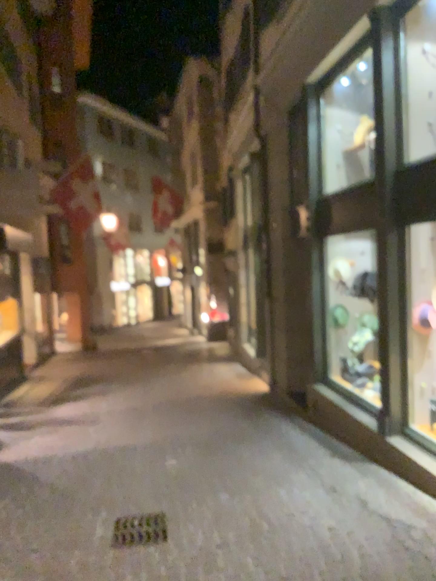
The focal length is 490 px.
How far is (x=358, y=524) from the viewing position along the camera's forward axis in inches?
132

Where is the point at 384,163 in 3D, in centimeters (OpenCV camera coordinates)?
(148, -107, 439)

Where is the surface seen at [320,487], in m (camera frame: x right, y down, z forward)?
(0.84, 1.66, 4.01)

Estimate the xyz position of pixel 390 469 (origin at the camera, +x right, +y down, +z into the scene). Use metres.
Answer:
(1.51, 1.62, 4.30)

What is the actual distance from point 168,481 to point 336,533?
5.41 feet

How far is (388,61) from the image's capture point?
173 inches

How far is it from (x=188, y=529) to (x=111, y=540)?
529 mm

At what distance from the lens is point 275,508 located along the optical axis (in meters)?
3.68

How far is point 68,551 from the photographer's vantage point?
324cm

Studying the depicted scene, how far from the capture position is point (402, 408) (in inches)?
177

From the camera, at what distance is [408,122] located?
4406 millimetres

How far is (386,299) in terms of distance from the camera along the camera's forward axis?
449cm

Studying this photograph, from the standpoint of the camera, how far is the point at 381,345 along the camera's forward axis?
4.59 meters

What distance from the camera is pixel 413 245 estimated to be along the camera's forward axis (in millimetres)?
4328
